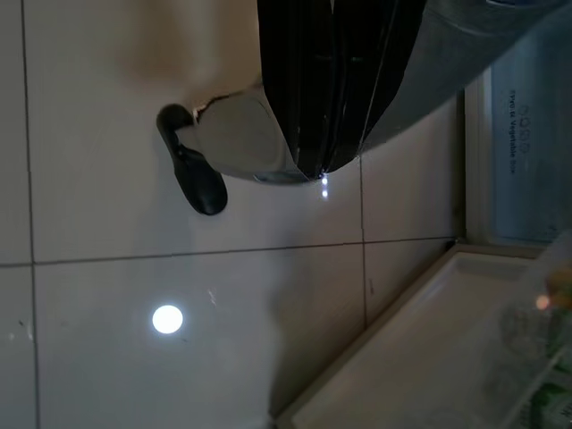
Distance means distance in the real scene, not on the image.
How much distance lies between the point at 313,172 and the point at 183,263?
516mm

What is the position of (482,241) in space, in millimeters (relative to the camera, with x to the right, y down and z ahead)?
(424, 44, 761)

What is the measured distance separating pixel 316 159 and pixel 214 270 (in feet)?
1.73

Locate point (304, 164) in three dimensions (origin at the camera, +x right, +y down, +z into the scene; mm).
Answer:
(5, -16, 101)

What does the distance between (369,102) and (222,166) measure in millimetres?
295

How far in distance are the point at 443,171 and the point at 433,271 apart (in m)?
0.23

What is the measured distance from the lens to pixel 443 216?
794 millimetres

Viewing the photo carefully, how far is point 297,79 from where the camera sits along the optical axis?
0.08 metres

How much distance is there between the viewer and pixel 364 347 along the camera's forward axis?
2.085ft

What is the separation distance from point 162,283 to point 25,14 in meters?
0.43

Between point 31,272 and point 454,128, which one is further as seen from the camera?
point 454,128

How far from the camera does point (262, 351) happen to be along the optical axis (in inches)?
24.54

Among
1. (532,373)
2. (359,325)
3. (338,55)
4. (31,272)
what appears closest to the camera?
(338,55)

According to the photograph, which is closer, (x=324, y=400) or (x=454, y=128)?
(x=324, y=400)

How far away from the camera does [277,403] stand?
631 millimetres

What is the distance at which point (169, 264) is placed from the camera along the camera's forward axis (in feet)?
1.88

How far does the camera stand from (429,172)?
0.78m

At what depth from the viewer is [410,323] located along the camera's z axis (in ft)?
2.10

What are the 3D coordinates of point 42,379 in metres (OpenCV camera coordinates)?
(-0.350, 0.227, 0.504)

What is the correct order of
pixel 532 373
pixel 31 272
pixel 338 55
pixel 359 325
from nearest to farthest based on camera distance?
pixel 338 55
pixel 532 373
pixel 31 272
pixel 359 325

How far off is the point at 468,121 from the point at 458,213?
0.21m

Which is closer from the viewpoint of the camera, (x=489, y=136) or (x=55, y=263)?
(x=55, y=263)

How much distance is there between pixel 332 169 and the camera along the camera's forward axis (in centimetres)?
10.3
